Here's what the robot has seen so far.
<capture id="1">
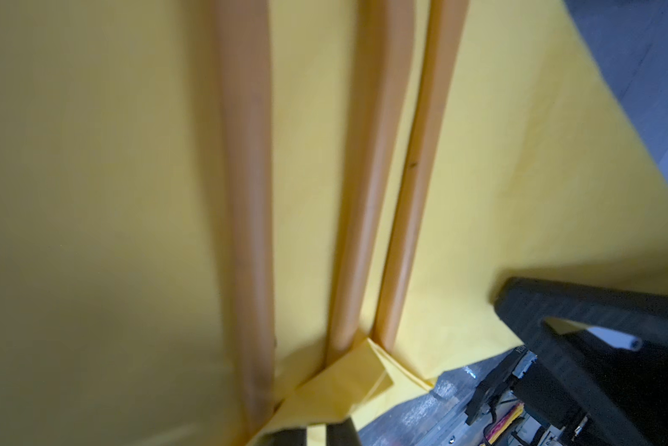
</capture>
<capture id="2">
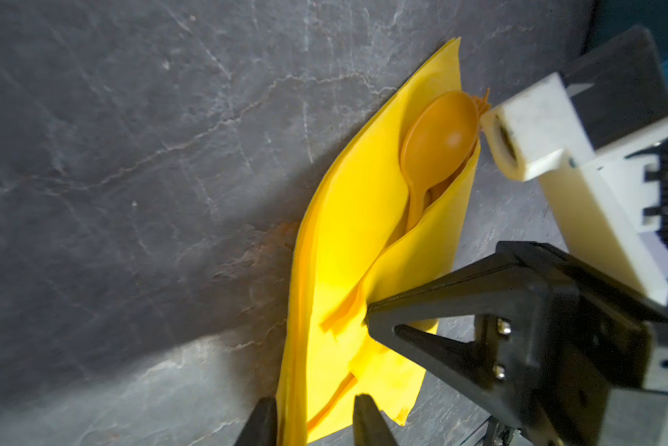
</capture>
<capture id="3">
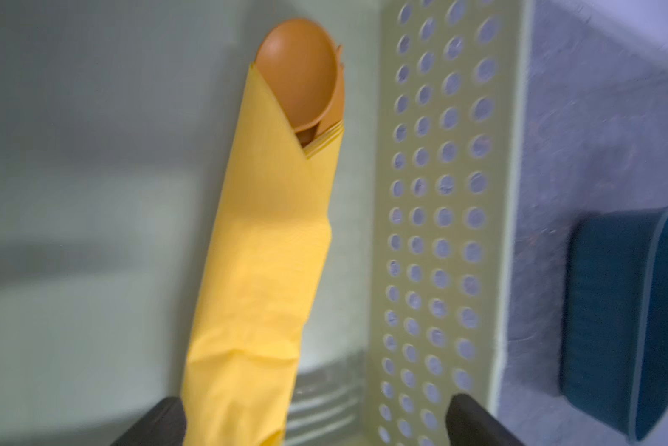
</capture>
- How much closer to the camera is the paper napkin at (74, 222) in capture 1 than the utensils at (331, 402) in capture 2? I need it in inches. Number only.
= 4.9
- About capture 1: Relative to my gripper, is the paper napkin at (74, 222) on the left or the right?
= left
